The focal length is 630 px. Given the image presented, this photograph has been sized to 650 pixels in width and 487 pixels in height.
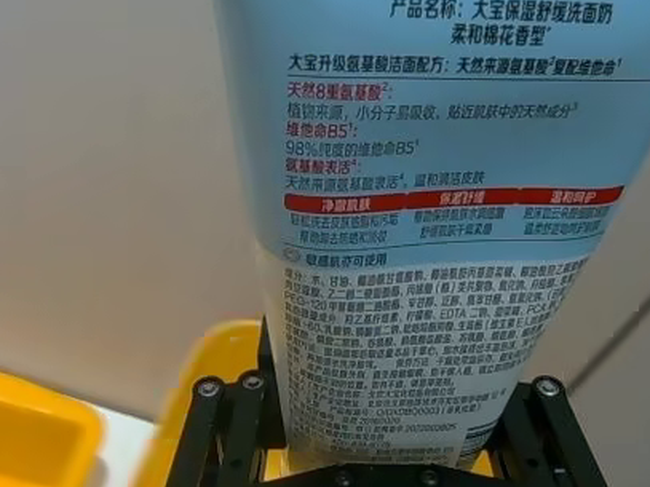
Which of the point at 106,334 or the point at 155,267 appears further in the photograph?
the point at 106,334

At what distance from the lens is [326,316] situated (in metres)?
0.10

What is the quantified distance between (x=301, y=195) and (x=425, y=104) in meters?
0.02

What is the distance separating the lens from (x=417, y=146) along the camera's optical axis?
0.08 metres

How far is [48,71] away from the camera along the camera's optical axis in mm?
257

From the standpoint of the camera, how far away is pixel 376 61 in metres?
0.07

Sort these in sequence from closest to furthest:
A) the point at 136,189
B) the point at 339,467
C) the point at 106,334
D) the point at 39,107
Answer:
the point at 339,467, the point at 39,107, the point at 136,189, the point at 106,334

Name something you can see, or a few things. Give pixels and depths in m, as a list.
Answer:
- tube [460, 146]: 0.078 m

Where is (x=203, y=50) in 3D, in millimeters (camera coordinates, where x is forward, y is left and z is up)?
(242, 47, 76)

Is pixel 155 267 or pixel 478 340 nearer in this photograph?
pixel 478 340

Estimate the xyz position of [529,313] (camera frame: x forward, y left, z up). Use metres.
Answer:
(0.105, -0.034, -0.012)

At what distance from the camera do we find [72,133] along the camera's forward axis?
275 mm

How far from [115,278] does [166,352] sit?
0.06 meters

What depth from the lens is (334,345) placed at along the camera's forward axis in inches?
4.06

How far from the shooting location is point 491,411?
122 millimetres

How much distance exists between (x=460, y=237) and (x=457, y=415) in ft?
0.15

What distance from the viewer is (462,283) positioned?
96 mm

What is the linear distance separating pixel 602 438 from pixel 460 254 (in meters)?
0.32
